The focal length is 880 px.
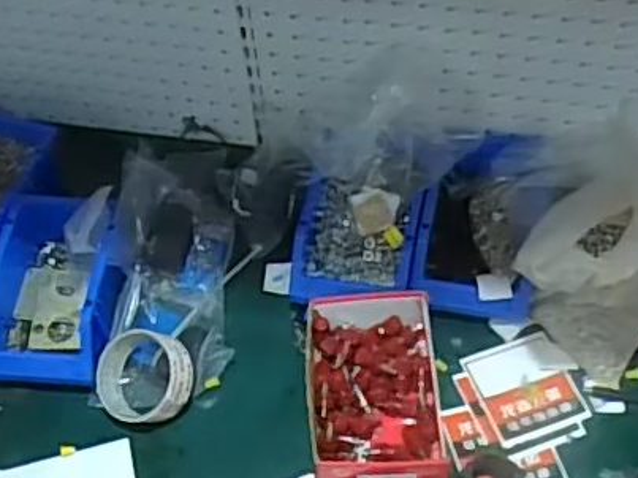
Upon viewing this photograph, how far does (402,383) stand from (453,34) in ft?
1.06

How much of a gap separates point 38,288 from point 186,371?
20.4cm

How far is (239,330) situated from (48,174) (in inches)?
10.59

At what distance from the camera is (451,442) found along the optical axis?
2.568 feet

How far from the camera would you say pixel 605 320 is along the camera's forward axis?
82.4 cm

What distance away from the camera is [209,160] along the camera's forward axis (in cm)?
99.0

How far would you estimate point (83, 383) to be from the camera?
825mm

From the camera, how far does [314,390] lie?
78.3 centimetres

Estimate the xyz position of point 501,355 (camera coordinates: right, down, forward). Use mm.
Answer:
(174, 112, 837)

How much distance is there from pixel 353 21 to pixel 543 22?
0.562 feet

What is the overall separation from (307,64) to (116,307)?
30.5 centimetres

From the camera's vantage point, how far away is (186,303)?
88.6cm

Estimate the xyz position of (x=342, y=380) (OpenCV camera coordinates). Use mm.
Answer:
(21, 128, 790)

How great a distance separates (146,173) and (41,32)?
182mm

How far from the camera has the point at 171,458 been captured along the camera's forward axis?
0.80m

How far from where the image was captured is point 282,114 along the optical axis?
0.94 meters

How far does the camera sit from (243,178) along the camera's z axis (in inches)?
38.14

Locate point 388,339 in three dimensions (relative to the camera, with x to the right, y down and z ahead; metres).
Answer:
(0.065, 0.095, 0.825)
